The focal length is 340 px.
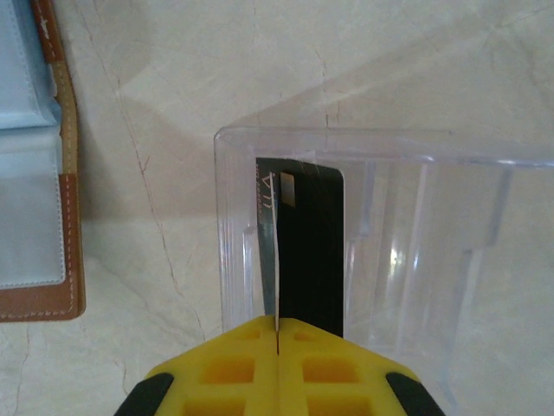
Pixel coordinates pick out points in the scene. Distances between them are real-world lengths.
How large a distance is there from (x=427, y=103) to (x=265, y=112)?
0.211 feet

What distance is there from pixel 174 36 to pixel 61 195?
0.250ft

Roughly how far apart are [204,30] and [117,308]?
132 millimetres

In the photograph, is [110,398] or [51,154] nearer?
[51,154]

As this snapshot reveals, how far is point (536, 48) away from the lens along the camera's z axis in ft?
0.417

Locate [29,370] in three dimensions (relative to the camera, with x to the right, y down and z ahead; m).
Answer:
(-0.129, 0.085, 0.179)

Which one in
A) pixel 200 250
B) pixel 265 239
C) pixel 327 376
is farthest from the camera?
pixel 200 250

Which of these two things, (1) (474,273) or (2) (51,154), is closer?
(2) (51,154)

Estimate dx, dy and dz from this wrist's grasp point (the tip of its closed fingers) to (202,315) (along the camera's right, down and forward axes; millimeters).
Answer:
(-36, 17, 73)

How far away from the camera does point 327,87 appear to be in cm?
13.3

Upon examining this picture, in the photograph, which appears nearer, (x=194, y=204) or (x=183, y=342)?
(x=194, y=204)

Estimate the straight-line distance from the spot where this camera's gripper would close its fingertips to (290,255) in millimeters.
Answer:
23

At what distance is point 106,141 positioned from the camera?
141 mm

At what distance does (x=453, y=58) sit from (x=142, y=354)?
0.641 ft

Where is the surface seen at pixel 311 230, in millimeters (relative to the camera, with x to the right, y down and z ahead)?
(11, 6, 97)

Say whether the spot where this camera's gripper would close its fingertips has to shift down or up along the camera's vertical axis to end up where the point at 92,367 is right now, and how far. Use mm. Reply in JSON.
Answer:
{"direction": "down", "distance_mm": 48}

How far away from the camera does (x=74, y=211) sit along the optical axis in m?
0.134

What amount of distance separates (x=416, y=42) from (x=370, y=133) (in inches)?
1.45

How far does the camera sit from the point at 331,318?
99 millimetres

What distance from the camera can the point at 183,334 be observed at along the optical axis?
0.556ft

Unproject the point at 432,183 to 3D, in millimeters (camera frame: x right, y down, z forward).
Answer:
(68, -11, 144)

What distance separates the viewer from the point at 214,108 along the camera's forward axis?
13.6 centimetres

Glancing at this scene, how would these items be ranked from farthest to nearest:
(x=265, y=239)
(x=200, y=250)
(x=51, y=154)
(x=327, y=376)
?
(x=200, y=250), (x=51, y=154), (x=265, y=239), (x=327, y=376)

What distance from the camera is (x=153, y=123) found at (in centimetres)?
13.8

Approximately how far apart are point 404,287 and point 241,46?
12.7 centimetres

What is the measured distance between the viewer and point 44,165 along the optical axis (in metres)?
0.131

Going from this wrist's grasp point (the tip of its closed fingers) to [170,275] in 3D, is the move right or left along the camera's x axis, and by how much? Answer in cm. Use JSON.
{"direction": "left", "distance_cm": 4.9}
